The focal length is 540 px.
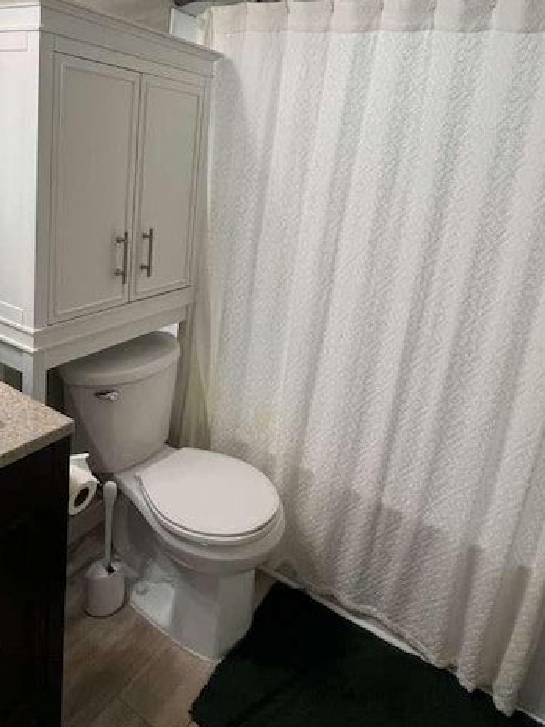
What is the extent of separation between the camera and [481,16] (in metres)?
1.26

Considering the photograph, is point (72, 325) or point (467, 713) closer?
point (72, 325)

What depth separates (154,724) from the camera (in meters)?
1.59

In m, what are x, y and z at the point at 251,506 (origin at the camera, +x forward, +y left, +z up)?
(1.68, 0.07, -0.39)

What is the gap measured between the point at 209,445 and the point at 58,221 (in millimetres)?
1063

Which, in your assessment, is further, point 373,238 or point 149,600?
point 149,600

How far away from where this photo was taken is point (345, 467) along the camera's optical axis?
6.02ft

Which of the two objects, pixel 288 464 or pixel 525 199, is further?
pixel 288 464

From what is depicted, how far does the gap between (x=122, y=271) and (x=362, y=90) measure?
88 cm

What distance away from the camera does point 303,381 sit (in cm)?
181

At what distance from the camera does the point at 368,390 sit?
5.61ft

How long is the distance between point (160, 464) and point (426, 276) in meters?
1.02

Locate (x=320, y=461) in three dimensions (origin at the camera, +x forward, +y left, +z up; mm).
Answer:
(1869, -148, -294)

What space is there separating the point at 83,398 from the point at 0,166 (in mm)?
704

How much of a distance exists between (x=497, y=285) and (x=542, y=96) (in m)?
0.49

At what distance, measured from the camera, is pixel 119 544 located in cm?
197

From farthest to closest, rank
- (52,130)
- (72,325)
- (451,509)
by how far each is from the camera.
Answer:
(451,509) → (72,325) → (52,130)

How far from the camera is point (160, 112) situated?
1447 mm

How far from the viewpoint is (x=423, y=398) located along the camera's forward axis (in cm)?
163

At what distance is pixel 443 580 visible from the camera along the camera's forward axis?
1777mm

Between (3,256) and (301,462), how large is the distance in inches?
45.2

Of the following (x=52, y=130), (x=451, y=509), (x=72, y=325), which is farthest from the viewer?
(x=451, y=509)

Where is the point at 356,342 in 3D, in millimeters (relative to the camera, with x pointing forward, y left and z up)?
(1673, -250, 82)
